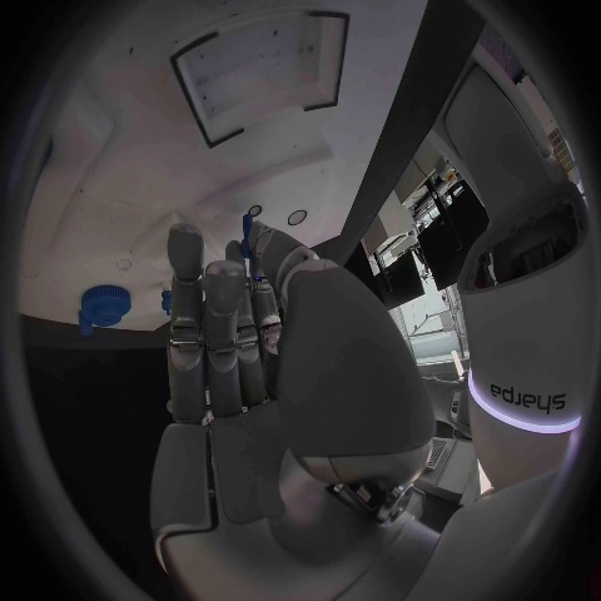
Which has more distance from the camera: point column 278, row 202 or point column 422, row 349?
Point column 422, row 349.
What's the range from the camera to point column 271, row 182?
Approx. 11.2 centimetres.
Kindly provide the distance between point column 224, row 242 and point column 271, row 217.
Approx. 4.9 centimetres.
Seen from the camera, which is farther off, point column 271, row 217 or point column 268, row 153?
Point column 271, row 217.
